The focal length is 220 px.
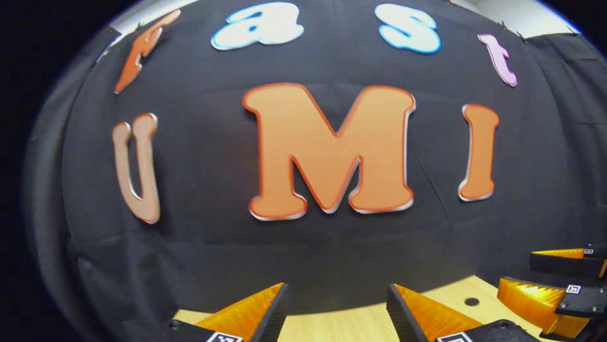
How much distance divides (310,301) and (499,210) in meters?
0.771

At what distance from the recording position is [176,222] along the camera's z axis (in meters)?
0.496

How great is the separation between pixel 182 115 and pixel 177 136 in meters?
0.065

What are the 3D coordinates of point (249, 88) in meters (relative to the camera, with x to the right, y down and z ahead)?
(-0.138, -0.228, 0.473)

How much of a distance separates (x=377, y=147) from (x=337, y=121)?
0.383 feet

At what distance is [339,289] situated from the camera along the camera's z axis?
1.706ft

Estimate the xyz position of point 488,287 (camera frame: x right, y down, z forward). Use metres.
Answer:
(0.680, 0.475, 0.445)

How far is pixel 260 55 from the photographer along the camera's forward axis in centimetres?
47.0

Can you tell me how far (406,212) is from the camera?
1.658 feet

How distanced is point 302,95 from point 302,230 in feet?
1.177

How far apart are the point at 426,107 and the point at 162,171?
717 millimetres

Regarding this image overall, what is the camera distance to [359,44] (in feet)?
1.528

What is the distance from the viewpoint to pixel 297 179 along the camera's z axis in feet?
1.565

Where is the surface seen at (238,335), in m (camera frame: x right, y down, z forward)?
(-0.037, 0.086, 0.069)

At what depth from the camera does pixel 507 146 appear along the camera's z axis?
489mm

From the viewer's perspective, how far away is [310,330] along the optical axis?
438mm

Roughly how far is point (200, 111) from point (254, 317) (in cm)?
53.4

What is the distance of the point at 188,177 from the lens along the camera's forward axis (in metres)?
0.490
